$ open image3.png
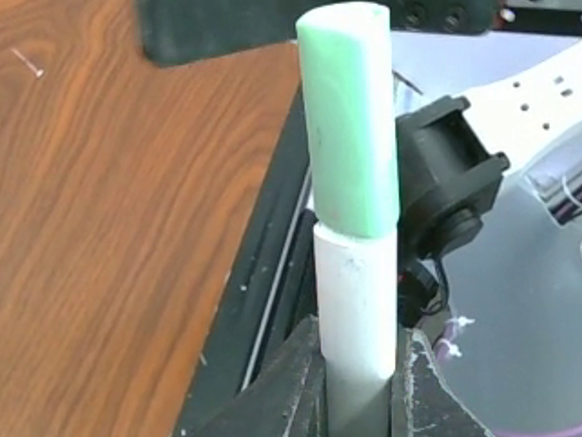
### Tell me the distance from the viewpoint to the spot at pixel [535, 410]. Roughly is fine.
approximately 56 centimeters

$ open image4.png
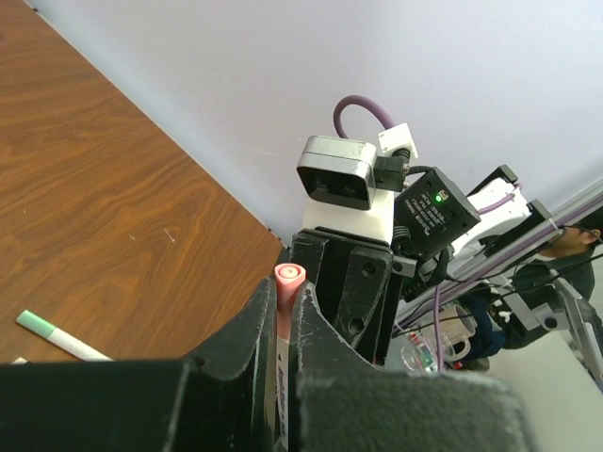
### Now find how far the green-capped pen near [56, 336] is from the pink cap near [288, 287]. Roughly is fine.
approximately 31 centimeters

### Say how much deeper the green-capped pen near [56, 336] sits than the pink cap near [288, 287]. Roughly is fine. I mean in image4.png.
approximately 20 centimeters

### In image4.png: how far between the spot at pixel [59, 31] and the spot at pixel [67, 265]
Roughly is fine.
approximately 60 centimeters

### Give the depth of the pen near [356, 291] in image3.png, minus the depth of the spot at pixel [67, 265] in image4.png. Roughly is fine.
-29 centimeters

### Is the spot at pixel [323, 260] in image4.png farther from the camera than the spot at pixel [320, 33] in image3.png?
yes

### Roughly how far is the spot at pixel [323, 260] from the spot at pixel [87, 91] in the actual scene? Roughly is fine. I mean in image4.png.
approximately 60 centimeters

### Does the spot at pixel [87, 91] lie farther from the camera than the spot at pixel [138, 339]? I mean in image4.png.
yes

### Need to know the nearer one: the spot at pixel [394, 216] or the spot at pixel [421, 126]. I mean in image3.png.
the spot at pixel [394, 216]

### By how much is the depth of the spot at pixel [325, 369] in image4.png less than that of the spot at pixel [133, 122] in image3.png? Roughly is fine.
44 centimeters

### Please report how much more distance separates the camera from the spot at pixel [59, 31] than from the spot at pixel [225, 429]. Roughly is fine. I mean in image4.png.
approximately 66 centimeters

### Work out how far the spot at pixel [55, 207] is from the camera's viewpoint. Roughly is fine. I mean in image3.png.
approximately 44 centimeters

